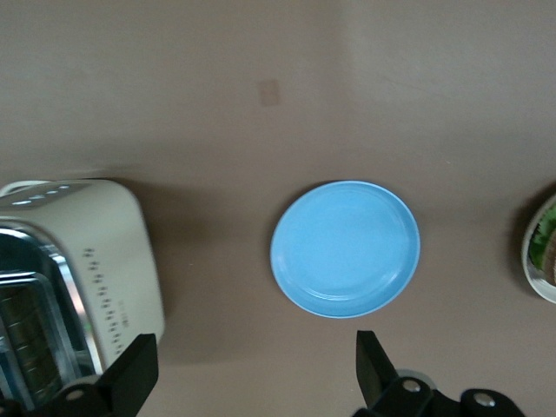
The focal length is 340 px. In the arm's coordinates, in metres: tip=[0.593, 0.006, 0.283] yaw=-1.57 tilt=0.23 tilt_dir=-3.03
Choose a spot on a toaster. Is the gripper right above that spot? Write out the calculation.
Toaster: pixel (80, 291)
Where the gripper would land: (266, 191)
Error right in the picture ≈ -0.158 m
Error up in the picture ≈ -0.038 m
Picture right, in the arm's axes = (cos(yaw), sin(yaw)) = (cos(-1.57), sin(-1.57)) = (0.001, -1.000)
Picture up, in the arm's axes = (-sin(yaw), cos(yaw)) = (1.000, 0.001)
Move = error right * picture right + error up * picture up = -0.158 * (0.001, -1.000) + (-0.038) * (1.000, 0.001) = (-0.038, 0.158) m
Target = tip + move = (0.593, 0.006) + (-0.038, 0.158) = (0.555, 0.164) m
Length of the move = sqrt((-0.038)^2 + 0.158^2) = 0.163 m
Lined up (within 0.02 m)? 0.163 >= 0.02, so no
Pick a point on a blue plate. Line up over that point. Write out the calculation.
Blue plate: pixel (344, 247)
Where the gripper would land: (266, 191)
Error right in the picture ≈ 0.103 m
Error up in the picture ≈ -0.080 m
Picture right, in the arm's axes = (cos(yaw), sin(yaw)) = (cos(-1.57), sin(-1.57)) = (0.001, -1.000)
Picture up, in the arm's axes = (-sin(yaw), cos(yaw)) = (1.000, 0.001)
Move = error right * picture right + error up * picture up = 0.103 * (0.001, -1.000) + (-0.080) * (1.000, 0.001) = (-0.080, -0.103) m
Target = tip + move = (0.593, 0.006) + (-0.080, -0.103) = (0.513, -0.097) m
Length of the move = sqrt((-0.080)^2 + (-0.103)^2) = 0.130 m
Lined up to begin with (within 0.02 m)? 0.130 >= 0.02, so no
